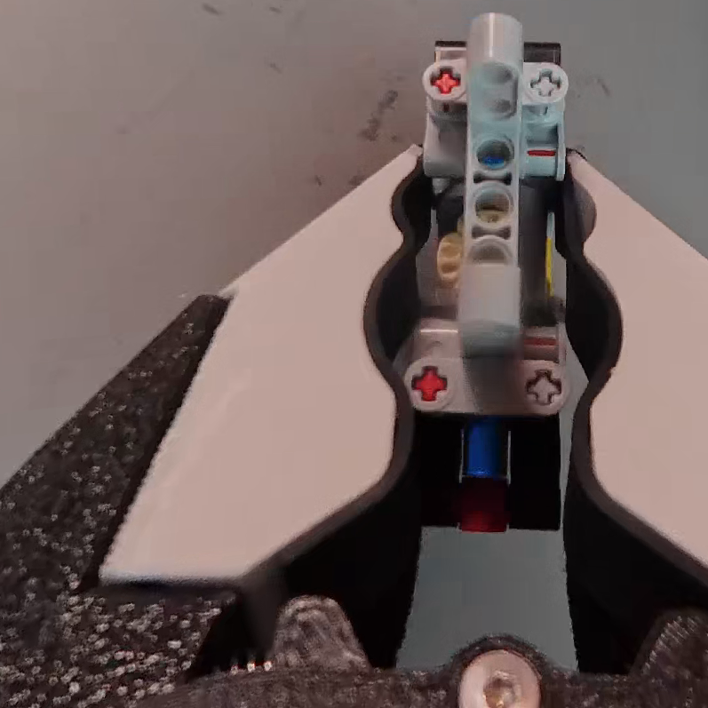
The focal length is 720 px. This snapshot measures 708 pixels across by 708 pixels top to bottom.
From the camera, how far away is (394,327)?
0.350ft

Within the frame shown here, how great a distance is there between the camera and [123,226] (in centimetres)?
14.4

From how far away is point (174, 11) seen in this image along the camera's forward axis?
0.495 ft

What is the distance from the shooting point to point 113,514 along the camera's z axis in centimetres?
7.7

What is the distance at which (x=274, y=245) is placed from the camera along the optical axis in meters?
0.154

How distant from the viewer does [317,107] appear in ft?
0.526

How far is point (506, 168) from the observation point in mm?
105
